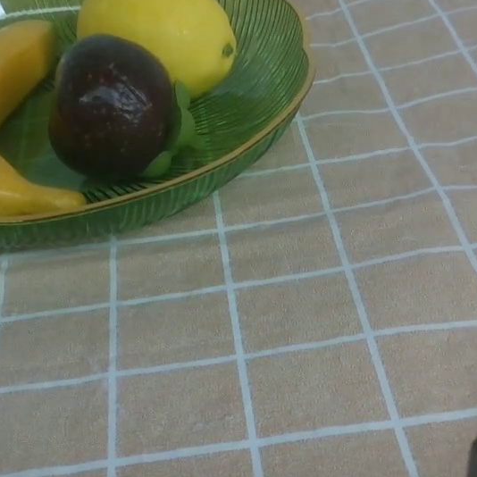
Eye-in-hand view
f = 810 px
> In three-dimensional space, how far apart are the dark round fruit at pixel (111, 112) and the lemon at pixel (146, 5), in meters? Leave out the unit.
0.085
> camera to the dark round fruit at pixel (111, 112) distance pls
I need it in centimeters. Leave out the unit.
35.2
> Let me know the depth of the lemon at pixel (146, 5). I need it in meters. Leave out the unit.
0.404
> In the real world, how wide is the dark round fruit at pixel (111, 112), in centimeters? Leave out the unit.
5.2
